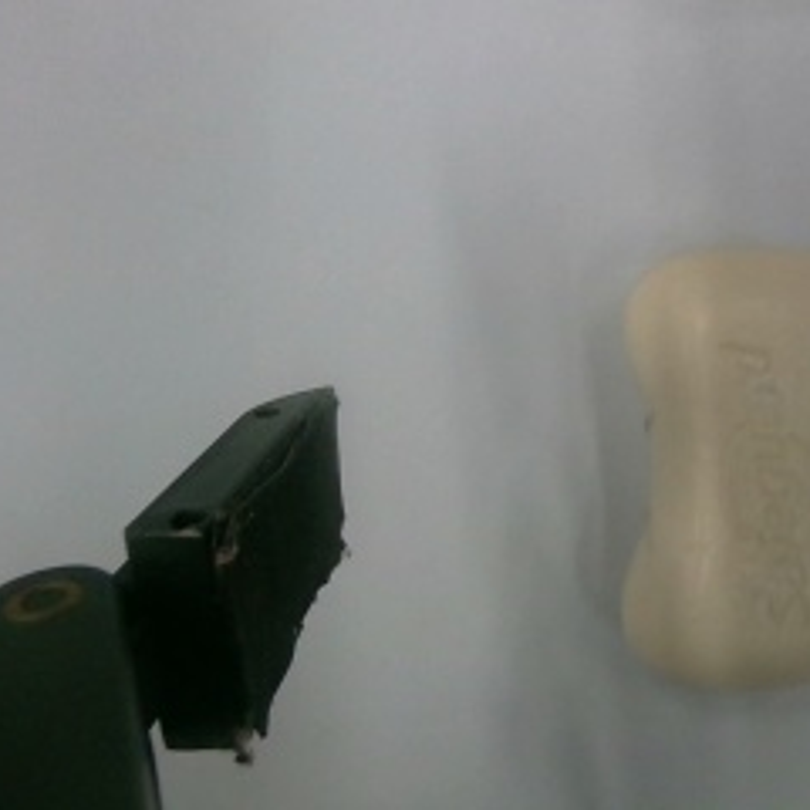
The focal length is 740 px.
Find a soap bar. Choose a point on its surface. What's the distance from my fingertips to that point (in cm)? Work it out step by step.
Where the fingertips would meet: pixel (573, 447), depth ≈ 11.2 cm
Soap bar: pixel (747, 464), depth ≈ 14.3 cm
Forward = object depth - fingertip depth = 14.3 - 11.2 = 3.1 cm
Right of the fingertips ≈ 3.7 cm
Down from the fingertips ≈ 0.5 cm
Distance = √(forward² + right² + down²) = √(3.1² + 3.7² + 0.5²) = 4.9 cm
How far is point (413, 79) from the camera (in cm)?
17.0
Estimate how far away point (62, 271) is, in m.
0.171
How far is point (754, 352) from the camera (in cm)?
14.3
